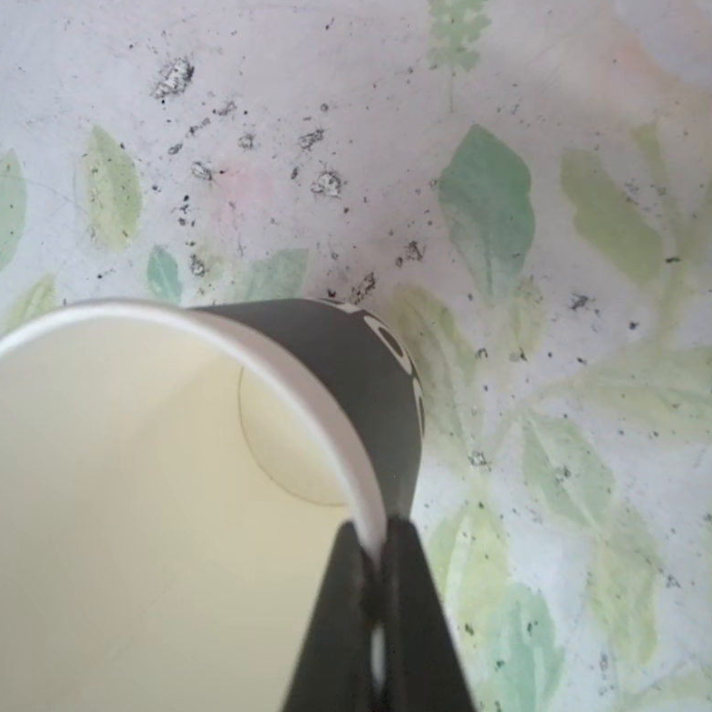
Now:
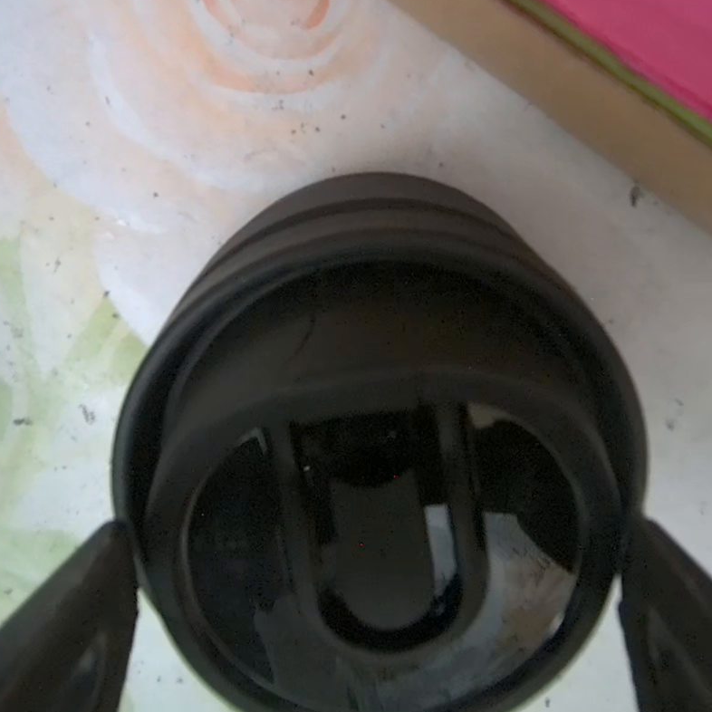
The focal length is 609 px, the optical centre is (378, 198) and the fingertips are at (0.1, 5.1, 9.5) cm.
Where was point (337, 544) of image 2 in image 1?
out of view
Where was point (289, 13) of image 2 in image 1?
out of view
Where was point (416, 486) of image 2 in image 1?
out of view
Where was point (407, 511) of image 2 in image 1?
out of view
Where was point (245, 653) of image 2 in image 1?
out of view
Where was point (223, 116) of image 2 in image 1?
out of view
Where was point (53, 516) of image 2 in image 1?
[706, 334]
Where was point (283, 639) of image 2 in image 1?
out of view
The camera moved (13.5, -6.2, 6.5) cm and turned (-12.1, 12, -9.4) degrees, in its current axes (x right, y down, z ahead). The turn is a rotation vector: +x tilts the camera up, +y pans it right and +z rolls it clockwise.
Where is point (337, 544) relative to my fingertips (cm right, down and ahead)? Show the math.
In image 1: out of view, so can't triangulate
Estimated depth ≈ 8.9 cm
Right of the camera ≈ -0.6 cm
Down from the camera ≈ 4.7 cm
From the fingertips = (right, down, depth) - fingertips = (-0.6, 4.7, 8.9) - (0.1, 5.1, 9.5) = (-0.7, -0.4, -0.6) cm
Between the fingers? yes
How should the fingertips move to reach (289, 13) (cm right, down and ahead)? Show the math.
In image 1: out of view, so can't triangulate
Estimated depth ≈ 13.1 cm
Right of the camera ≈ -1.9 cm
Down from the camera ≈ -3.7 cm
From the fingertips = (right, down, depth) - fingertips = (-1.9, -3.7, 13.1) - (0.1, 5.1, 9.5) = (-2.0, -8.8, 3.6) cm
Between the fingers? no
